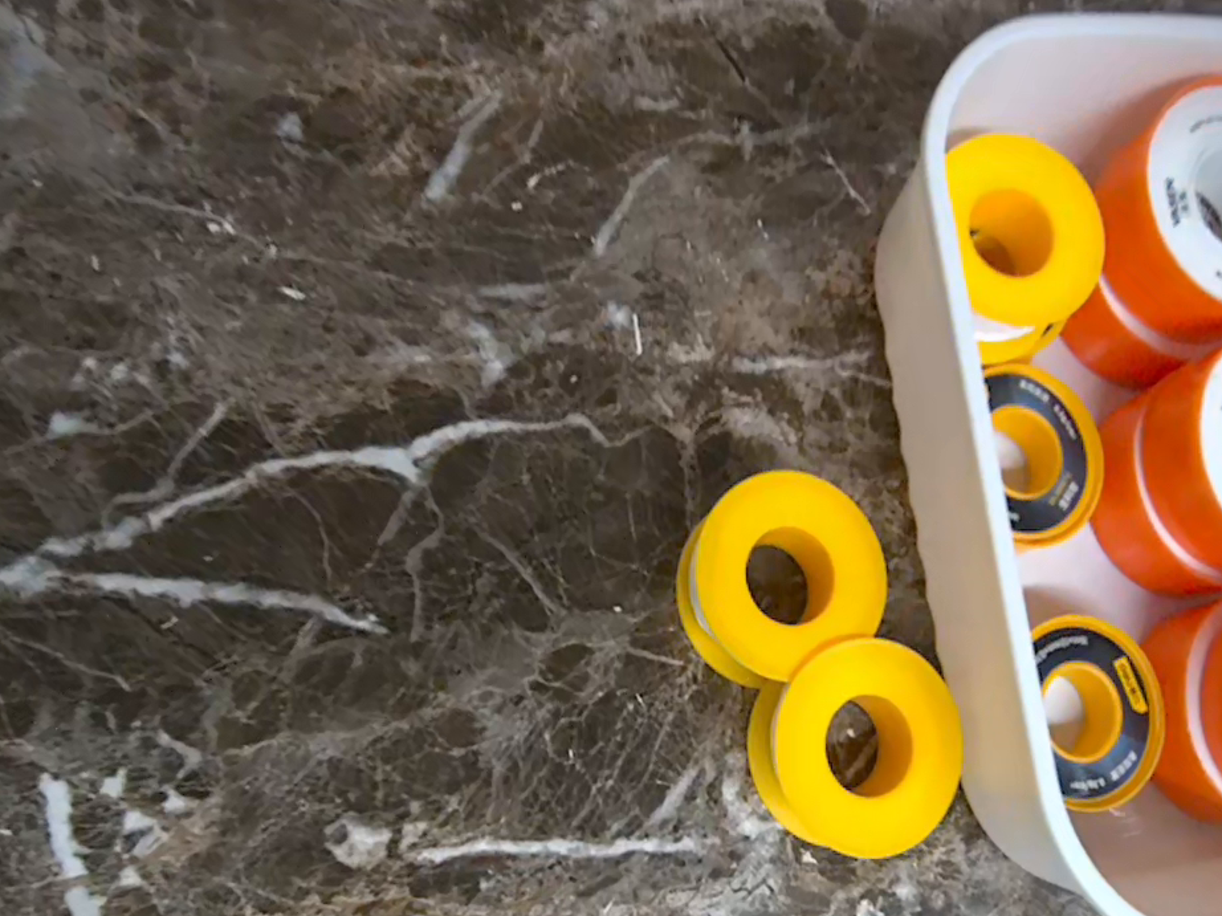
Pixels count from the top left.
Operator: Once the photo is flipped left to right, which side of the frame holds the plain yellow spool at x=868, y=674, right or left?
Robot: Left.
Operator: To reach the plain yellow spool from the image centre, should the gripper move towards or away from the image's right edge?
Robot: Towards.
